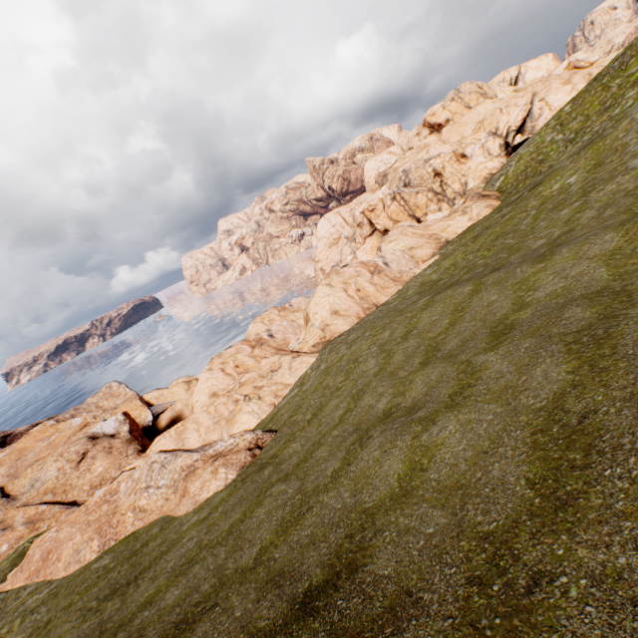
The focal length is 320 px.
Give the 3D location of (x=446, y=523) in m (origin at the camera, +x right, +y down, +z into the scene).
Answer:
(2.20, 3.54, 5.51)

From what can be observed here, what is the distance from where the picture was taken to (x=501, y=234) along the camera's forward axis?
26.2 meters

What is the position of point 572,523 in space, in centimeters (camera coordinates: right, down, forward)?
(317, 256, 398)

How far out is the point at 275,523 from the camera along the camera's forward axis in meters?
9.42

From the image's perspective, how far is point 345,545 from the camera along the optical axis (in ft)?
21.8

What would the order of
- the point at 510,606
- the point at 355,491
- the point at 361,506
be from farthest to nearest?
the point at 355,491
the point at 361,506
the point at 510,606

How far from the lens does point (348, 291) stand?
1345 inches

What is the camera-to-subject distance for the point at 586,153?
2511 centimetres

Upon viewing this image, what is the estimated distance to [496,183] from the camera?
51.6 metres

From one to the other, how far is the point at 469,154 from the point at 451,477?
72.9 meters

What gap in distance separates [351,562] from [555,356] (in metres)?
6.46

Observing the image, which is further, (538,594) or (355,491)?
(355,491)

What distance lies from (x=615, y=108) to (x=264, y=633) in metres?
57.8

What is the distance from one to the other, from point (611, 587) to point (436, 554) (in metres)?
2.41

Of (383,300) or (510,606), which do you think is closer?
(510,606)

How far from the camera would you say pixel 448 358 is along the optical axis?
480 inches

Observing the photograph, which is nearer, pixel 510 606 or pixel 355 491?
pixel 510 606

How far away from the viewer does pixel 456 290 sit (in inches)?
722

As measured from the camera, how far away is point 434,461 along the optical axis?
7.36 metres

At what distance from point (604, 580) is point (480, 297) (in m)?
13.7

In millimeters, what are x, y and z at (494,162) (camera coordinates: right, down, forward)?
(33559, -29756, 60844)

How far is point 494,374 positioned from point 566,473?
14.2 ft

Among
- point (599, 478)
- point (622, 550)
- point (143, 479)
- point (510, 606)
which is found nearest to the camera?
point (622, 550)
